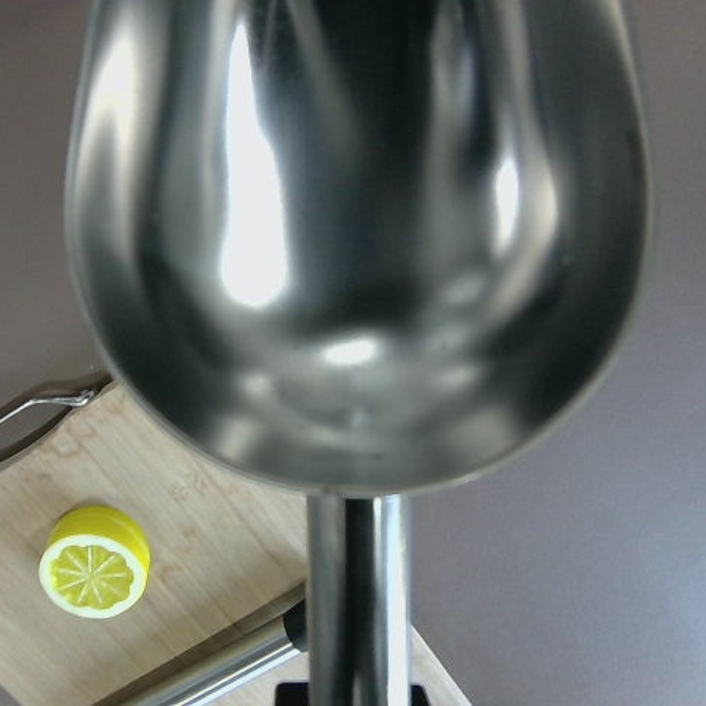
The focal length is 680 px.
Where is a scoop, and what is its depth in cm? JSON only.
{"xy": [359, 219], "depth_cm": 12.1}
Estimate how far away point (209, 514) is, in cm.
39.1
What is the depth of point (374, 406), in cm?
11.3
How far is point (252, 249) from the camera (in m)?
0.120
